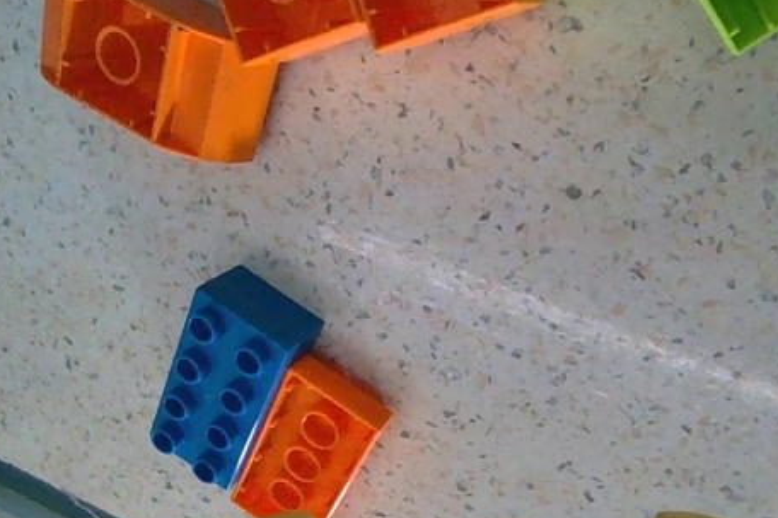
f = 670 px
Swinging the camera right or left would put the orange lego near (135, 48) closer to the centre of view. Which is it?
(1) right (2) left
(2) left
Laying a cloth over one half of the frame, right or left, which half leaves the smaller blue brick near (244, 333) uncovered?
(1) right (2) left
(1) right
